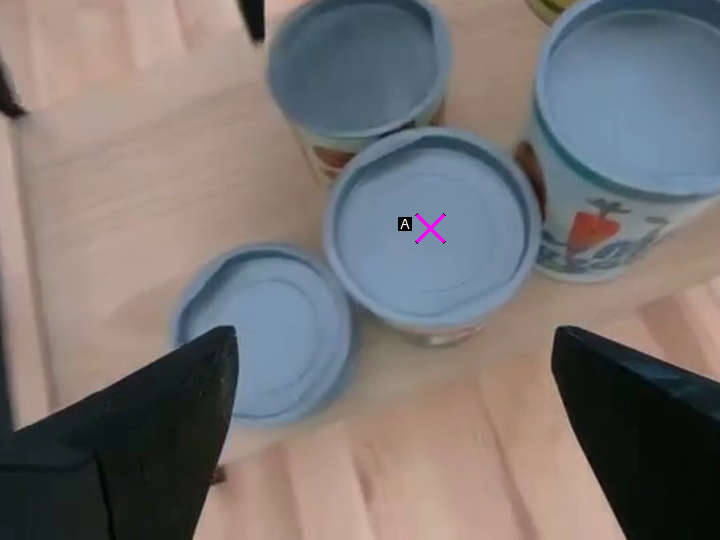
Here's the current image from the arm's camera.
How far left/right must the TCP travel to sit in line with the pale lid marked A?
Right by 1.3cm

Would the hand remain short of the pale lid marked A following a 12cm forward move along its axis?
No

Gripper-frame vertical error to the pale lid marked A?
Up by 0.7cm

